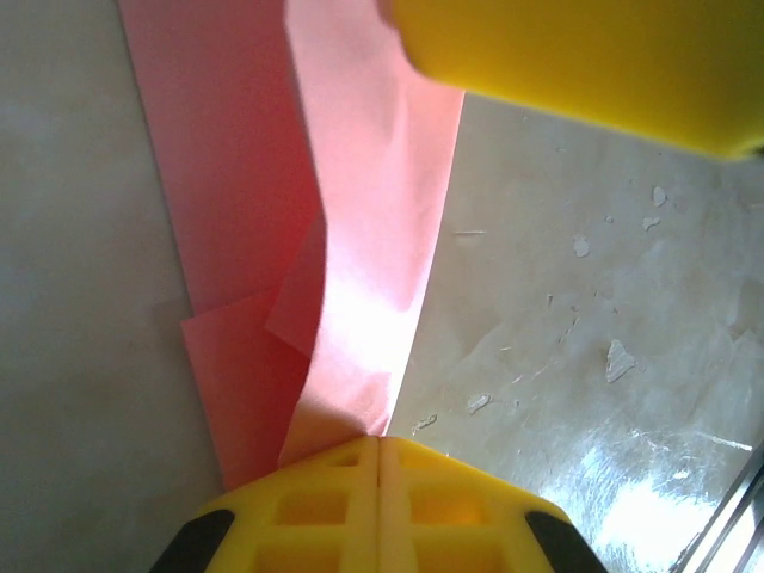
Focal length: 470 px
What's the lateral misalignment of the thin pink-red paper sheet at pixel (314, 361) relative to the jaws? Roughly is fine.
10 mm to the left.
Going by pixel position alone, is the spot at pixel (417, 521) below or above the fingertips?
Below.
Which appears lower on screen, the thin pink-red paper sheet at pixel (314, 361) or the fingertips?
The fingertips.
